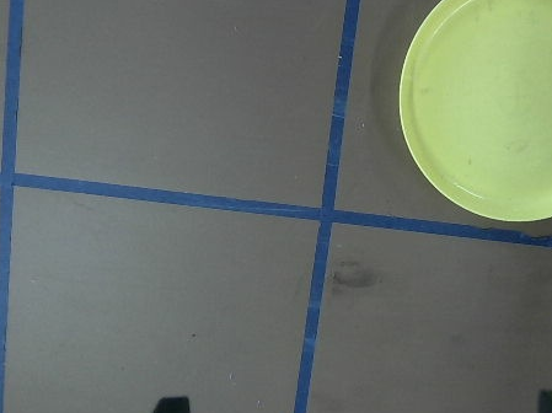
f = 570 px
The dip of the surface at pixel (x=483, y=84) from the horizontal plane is 0°.
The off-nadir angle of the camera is 11°.
